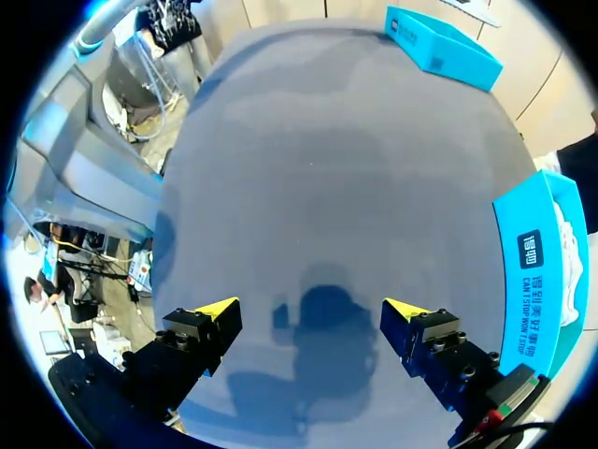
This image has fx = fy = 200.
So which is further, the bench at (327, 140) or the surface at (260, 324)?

bench at (327, 140)

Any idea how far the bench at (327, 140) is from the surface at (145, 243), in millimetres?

1007

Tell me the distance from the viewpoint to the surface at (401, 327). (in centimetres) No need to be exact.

9

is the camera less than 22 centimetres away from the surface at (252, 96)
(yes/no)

No

